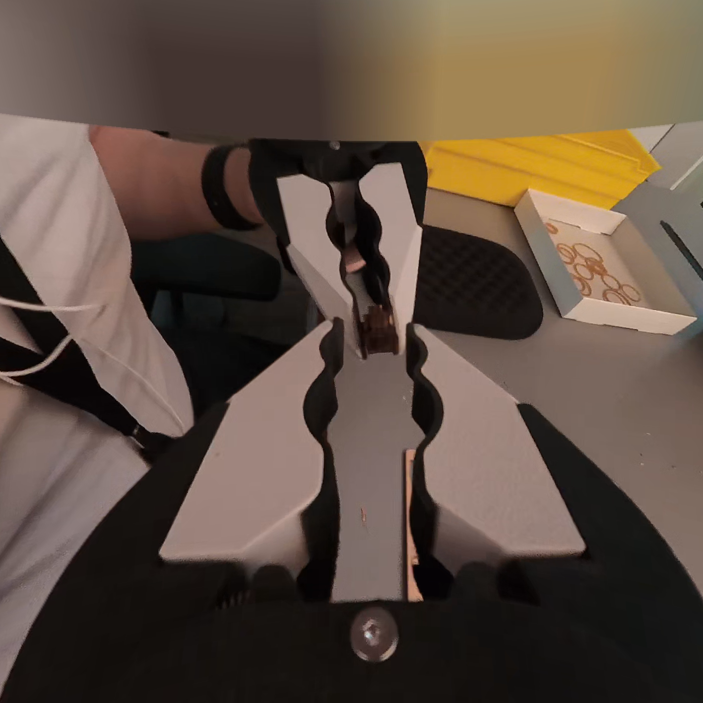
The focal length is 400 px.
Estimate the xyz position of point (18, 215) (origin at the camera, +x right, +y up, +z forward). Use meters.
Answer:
(-0.148, 0.061, 0.193)

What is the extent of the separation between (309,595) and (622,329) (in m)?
0.43

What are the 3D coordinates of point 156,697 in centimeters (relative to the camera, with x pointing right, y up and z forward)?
(-2.2, -3.9, 4.6)

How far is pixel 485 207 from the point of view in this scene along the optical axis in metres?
0.50

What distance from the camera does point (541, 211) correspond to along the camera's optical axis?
516 mm

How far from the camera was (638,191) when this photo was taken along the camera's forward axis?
68.4 cm

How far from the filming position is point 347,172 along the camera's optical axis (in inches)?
8.85

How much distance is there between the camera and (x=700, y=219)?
27.61 inches

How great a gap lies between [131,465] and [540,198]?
0.52m

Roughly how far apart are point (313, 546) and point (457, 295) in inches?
12.47

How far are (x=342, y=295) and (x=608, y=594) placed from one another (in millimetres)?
146

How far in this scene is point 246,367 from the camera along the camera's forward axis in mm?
441

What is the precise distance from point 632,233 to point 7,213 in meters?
0.64

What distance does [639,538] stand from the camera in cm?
6.1

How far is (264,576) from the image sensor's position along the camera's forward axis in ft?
0.20

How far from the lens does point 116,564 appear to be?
65 mm

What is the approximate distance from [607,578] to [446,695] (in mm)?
31

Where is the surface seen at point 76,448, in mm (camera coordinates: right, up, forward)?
(-137, -49, 212)
